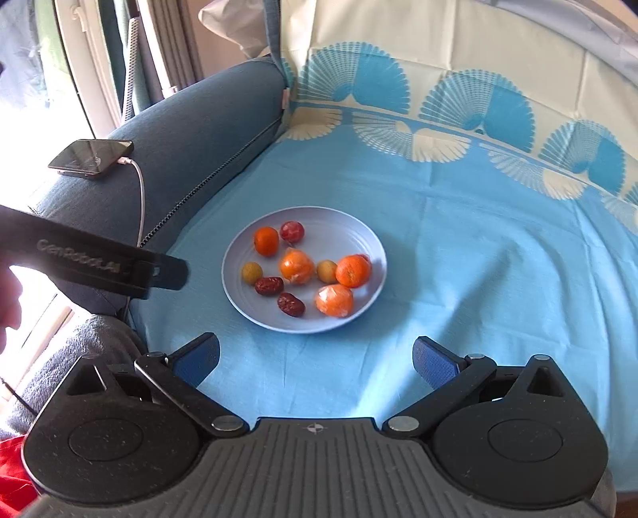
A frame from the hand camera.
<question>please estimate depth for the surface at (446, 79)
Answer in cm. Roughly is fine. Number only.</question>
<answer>49</answer>
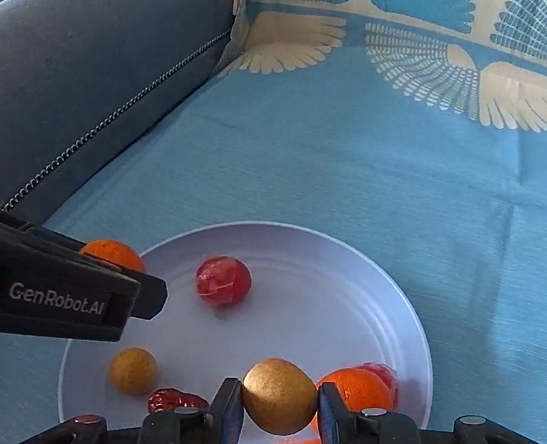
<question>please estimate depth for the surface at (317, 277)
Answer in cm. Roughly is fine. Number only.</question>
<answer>26</answer>
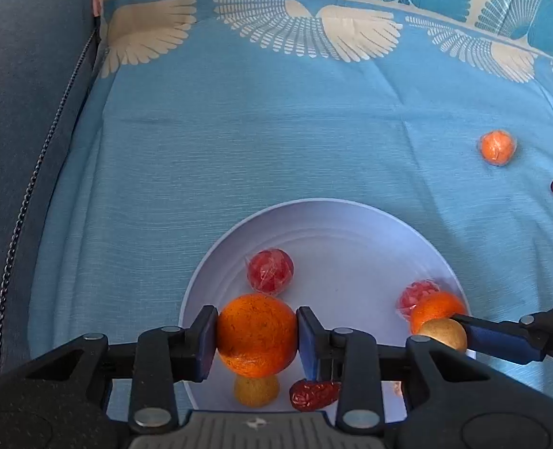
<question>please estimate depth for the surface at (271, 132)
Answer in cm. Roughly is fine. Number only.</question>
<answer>32</answer>
